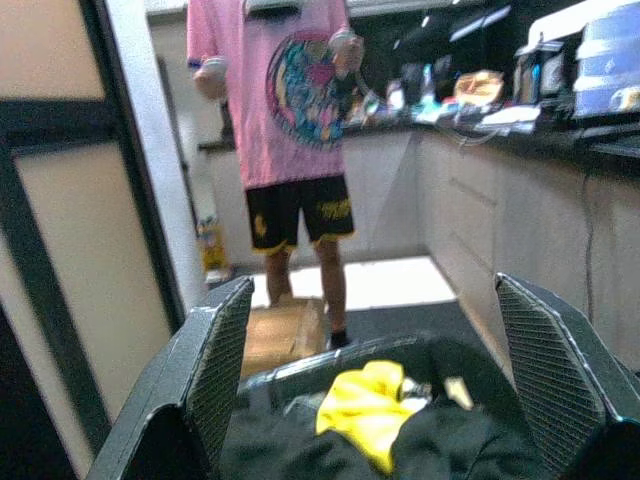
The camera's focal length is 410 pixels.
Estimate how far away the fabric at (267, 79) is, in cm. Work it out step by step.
Actual size ≈ 46.8 cm
Edge pixels: (267, 20), (267, 185)
Apparent size = 185 - 20 = 165 px
Depth = focal length * actual size / apparent size = 410 * 46.8 / 165 = 116.3 cm
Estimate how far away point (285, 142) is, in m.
1.221
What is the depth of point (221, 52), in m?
1.208
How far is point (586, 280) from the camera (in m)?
0.888
